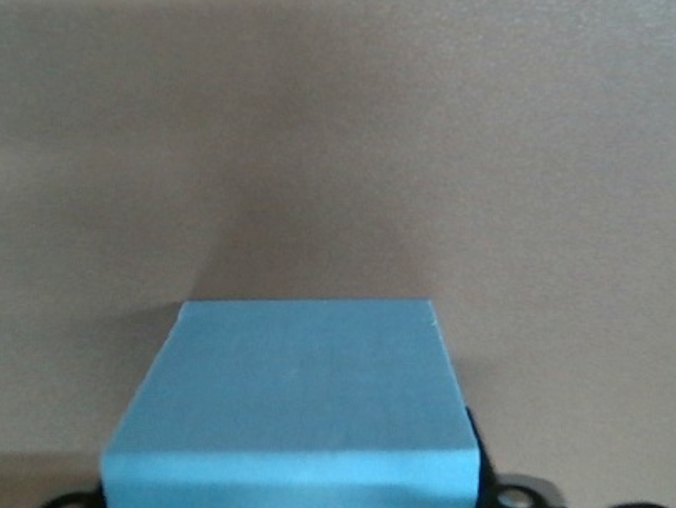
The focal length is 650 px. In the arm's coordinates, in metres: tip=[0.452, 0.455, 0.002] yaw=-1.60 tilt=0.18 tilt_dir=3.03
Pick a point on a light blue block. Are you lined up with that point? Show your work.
Light blue block: pixel (291, 455)
Spot straight below the gripper: (312, 419)
Gap right in the picture ~ 0.001 m
Gap up in the picture ~ 0.036 m, after correcting for the viewing angle (in raw pixels, the point is below the landing spot)
Picture right, in the arm's axes = (cos(yaw), sin(yaw)) = (cos(-1.60), sin(-1.60)) = (-0.029, -1.000)
Picture up, in the arm's axes = (-sin(yaw), cos(yaw)) = (1.000, -0.029)
Move = gap right * picture right + gap up * picture up = 0.001 * (-0.029, -1.000) + 0.036 * (1.000, -0.029) = (0.036, -0.002) m
Target = tip + move = (0.452, 0.455) + (0.036, -0.002) = (0.488, 0.453) m
Length of the move = sqrt(0.036**2 + (-0.002)**2) = 0.036 m
Lined up (within 0.02 m)? 0.036 >= 0.02, so no
